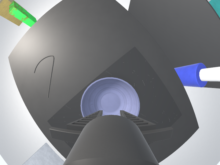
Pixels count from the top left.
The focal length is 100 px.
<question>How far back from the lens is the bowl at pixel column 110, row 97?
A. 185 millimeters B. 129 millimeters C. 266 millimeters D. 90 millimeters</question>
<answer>C</answer>
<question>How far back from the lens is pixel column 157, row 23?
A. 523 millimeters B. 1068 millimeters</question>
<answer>A</answer>
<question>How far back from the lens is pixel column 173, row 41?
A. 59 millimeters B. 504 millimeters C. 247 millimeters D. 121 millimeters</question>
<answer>B</answer>
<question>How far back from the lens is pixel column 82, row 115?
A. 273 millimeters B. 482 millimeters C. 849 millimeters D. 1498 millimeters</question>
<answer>A</answer>
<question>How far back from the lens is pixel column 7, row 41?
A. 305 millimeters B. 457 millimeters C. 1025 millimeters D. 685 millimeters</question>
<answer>C</answer>
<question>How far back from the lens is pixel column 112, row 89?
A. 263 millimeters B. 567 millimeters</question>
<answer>A</answer>
